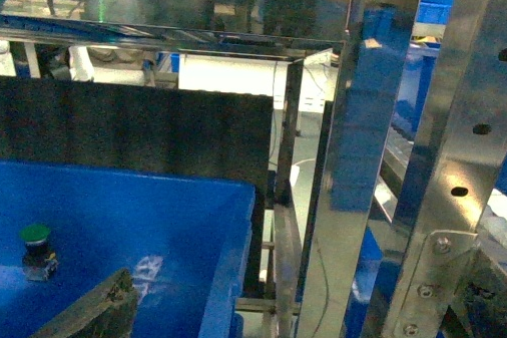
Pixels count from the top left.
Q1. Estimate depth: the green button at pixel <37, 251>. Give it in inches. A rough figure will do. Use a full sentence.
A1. Looking through the camera, the green button at pixel <37, 251> is about 21 inches away.

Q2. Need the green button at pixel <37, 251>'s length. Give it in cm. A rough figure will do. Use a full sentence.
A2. Measured along its longest side, the green button at pixel <37, 251> is about 8 centimeters.

